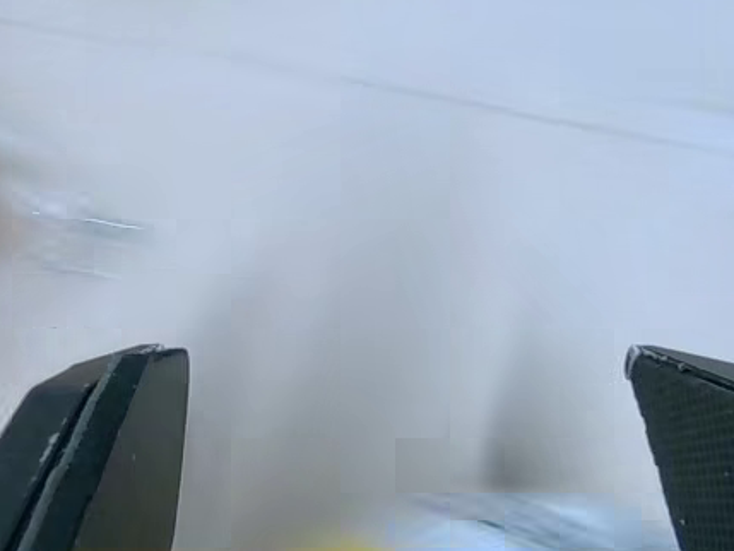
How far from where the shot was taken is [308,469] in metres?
0.135

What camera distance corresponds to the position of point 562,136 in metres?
0.230

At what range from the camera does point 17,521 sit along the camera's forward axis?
0.056 m

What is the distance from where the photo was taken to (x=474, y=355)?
16.5 centimetres

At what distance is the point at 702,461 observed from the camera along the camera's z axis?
0.276ft

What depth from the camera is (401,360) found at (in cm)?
16.2

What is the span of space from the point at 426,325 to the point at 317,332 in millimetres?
28

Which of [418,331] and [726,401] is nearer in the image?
[726,401]

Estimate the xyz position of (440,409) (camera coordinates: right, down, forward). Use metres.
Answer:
(0.016, 0.030, 0.152)

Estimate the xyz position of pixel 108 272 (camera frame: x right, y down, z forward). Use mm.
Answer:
(-65, -1, 166)

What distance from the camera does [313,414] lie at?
14.8 centimetres

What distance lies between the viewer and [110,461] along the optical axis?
65mm

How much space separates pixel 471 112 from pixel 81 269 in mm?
138

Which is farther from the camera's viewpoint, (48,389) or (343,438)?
(343,438)

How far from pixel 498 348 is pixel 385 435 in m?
0.039

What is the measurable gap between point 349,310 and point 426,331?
0.020 m

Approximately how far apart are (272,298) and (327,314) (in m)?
0.014

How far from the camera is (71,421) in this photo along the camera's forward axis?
2.62 inches

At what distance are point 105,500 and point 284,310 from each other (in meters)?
0.106

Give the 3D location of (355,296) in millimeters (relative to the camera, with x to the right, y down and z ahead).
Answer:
(-3, 6, 173)
